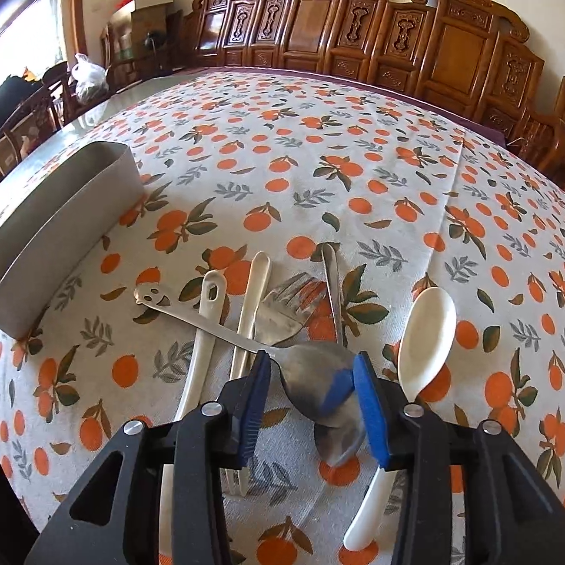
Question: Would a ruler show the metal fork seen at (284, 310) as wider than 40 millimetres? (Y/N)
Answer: N

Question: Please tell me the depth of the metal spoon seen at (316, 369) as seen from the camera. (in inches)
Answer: around 5 inches

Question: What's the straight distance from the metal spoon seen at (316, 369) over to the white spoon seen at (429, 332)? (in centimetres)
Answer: around 7 centimetres

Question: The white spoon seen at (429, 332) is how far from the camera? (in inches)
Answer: around 6 inches

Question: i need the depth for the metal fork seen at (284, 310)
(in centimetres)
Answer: around 15 centimetres

